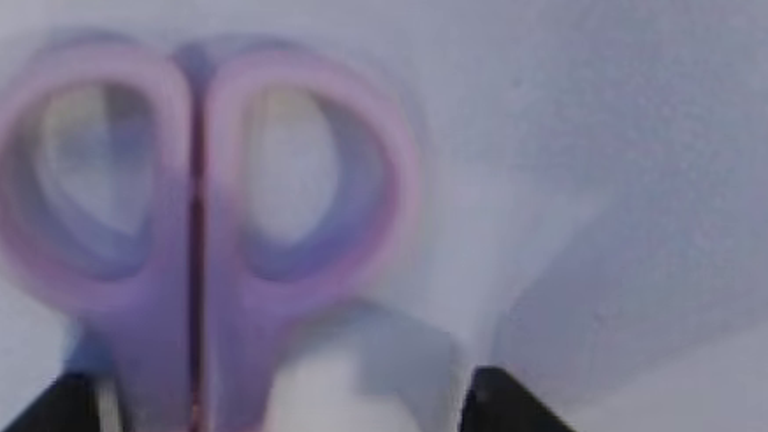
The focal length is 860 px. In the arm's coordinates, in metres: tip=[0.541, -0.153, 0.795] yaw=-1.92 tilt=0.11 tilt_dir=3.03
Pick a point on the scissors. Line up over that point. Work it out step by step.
Scissors: at (195, 230)
Going straight down, the gripper lands at: (276, 396)
Error right in the picture: about -0.010 m
Error up in the picture: about 0.027 m
Picture right, in the arm's axes = (cos(yaw), sin(yaw)) = (cos(-1.92), sin(-1.92)) = (-0.342, -0.940)
Picture up, in the arm's axes = (-sin(yaw), cos(yaw)) = (0.940, -0.342)
Move = error right * picture right + error up * picture up = -0.010 * (-0.342, -0.940) + 0.027 * (0.940, -0.342) = (0.029, 0.000) m
Goal = tip + move = (0.541, -0.153) + (0.029, 0.000) = (0.570, -0.153) m
Length of the move = sqrt(0.029^2 + 0.000^2) = 0.029 m
Lined up before the move (within 0.02 m)? 0.029 >= 0.02, so no
